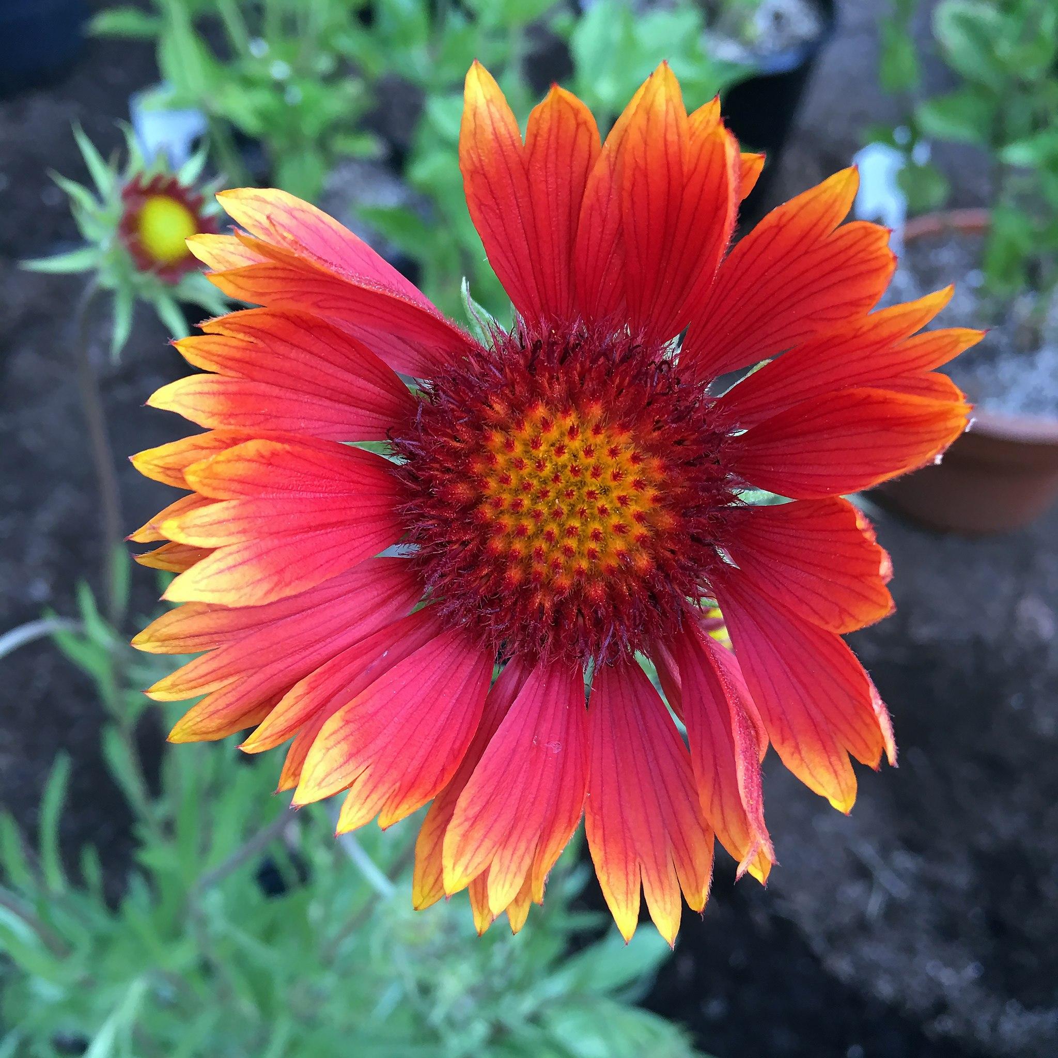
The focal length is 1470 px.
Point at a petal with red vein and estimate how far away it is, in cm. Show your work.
Location: (642, 803)
Endpoints: (619, 664), (670, 943)
Size in pixels = √((670 − 619)² + (943 − 664)²) = 284 px
Real size ≈ 2.6 cm
Distance from the camera = focal length × real size ÷ size in pixels = 1470 × 2.6 ÷ 284 = 13.5 cm
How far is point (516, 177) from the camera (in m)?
0.131
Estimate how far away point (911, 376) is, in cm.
12.4
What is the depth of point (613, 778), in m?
0.140
